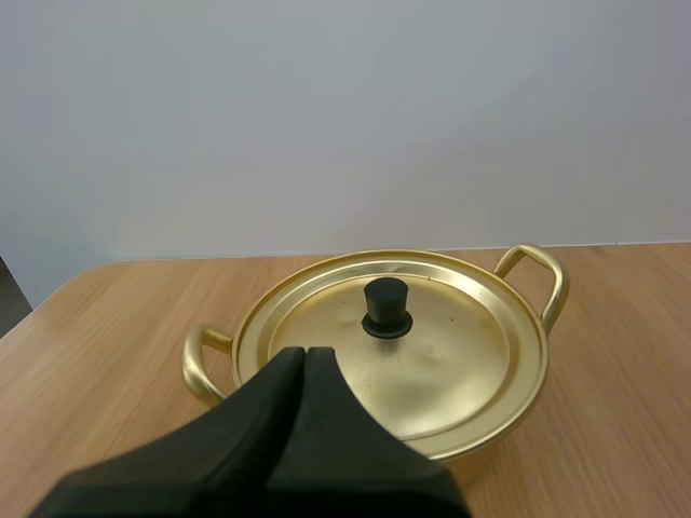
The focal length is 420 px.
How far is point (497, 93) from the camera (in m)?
0.35
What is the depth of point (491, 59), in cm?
34.0
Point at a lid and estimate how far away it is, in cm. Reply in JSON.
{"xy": [439, 345], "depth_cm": 21.6}
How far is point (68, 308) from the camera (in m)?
0.40
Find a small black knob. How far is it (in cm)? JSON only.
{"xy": [387, 318], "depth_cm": 21.6}
